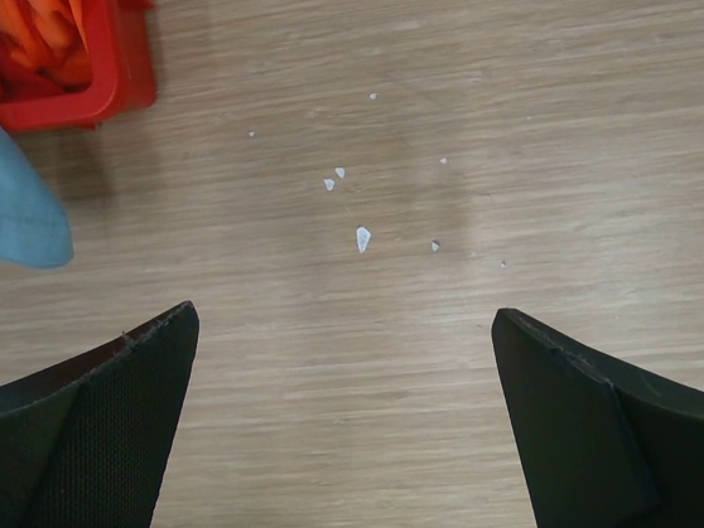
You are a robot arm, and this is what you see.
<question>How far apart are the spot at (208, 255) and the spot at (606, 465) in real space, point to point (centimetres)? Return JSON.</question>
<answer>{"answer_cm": 29.0}</answer>
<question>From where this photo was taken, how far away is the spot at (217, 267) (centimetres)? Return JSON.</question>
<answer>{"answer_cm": 33.6}</answer>
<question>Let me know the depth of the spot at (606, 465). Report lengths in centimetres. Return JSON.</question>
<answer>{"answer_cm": 8.4}</answer>
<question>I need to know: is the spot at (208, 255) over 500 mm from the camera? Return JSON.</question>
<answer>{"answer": false}</answer>
